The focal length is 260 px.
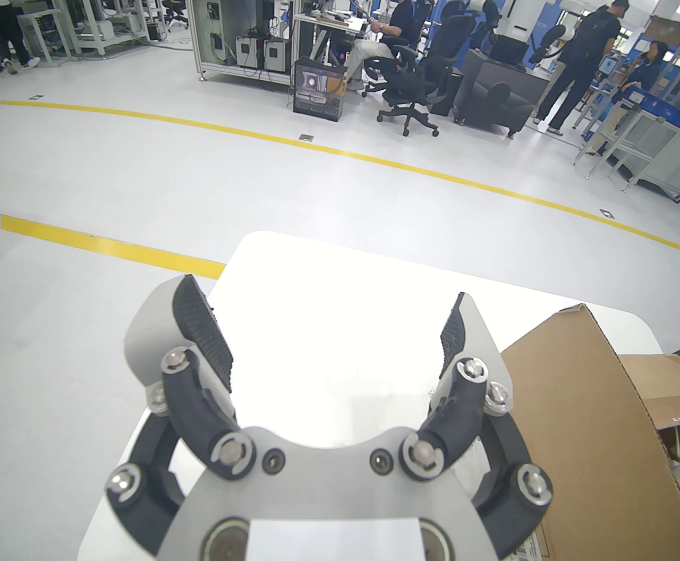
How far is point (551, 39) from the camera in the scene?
2263mm

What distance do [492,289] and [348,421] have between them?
436 mm

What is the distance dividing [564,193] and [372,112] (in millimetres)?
2147

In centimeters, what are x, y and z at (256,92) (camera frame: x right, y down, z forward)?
(-83.8, -211.7, 272.2)

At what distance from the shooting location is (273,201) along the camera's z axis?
1.630 m

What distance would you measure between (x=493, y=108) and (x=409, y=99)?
108.2 cm

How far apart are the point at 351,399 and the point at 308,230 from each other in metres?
1.247

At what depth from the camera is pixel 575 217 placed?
208.4 centimetres

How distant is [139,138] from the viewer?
6.139ft

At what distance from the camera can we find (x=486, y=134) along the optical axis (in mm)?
2952

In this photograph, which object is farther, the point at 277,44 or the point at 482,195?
the point at 277,44

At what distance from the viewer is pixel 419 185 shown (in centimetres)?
199.5

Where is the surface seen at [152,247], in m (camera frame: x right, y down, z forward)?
(-0.929, -0.189, 1.286)

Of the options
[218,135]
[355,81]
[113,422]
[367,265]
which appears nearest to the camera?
[367,265]

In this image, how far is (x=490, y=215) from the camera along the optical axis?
189.2 cm

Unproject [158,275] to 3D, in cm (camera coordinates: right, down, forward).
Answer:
(-83.2, -3.7, 119.4)

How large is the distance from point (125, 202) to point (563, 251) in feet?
9.639

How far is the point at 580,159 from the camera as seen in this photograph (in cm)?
301.1

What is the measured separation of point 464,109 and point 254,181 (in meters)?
2.711

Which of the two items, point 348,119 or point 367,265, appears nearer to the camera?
point 367,265

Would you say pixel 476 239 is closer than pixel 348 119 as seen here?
Yes

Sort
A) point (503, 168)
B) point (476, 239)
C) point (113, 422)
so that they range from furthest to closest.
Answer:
point (503, 168), point (476, 239), point (113, 422)

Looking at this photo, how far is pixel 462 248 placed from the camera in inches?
63.46
